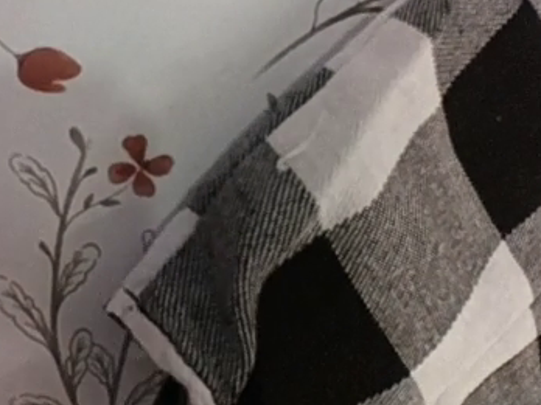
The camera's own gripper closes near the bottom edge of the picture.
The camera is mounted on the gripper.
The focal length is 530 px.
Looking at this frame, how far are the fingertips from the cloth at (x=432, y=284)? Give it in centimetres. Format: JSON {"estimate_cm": 5.6}
